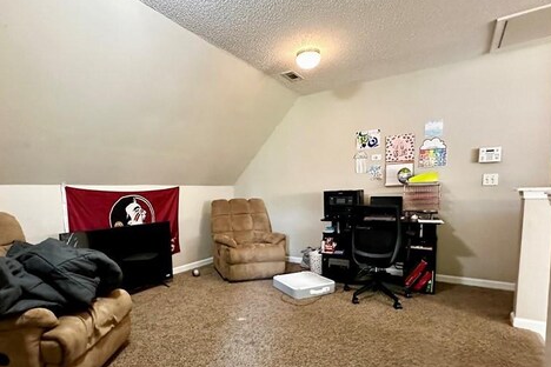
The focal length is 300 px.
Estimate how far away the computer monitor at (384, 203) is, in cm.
348.1
